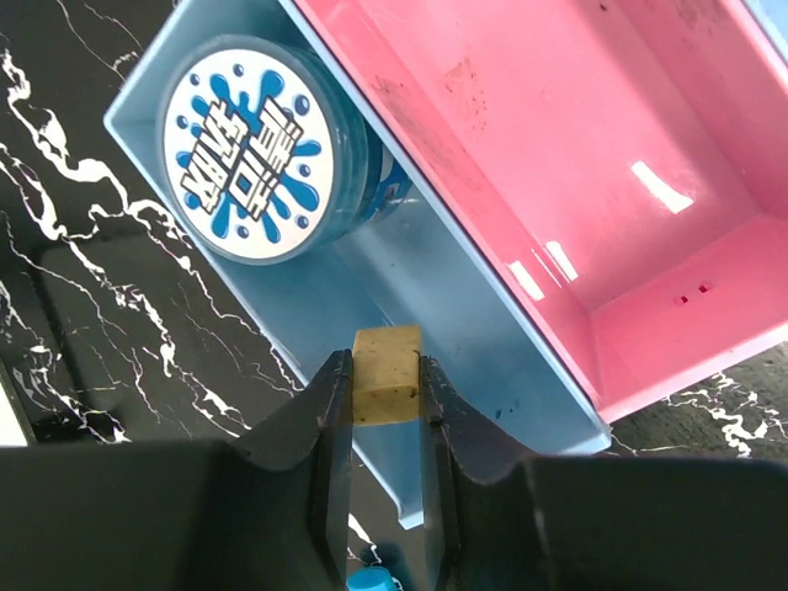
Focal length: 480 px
The gripper is, relative to the round blue roll seen at (253, 150) in this image, on the right.
Moving the round blue roll seen at (253, 150) over to the blue bin seen at (413, 289) requires a horizontal shift in the frame to the right.
Vertical direction of the blue bin seen at (413, 289) from the round blue roll seen at (253, 150) in the frame: down
In distance from the camera, the round blue roll seen at (253, 150) compared with the blue bin seen at (413, 289) is closer.
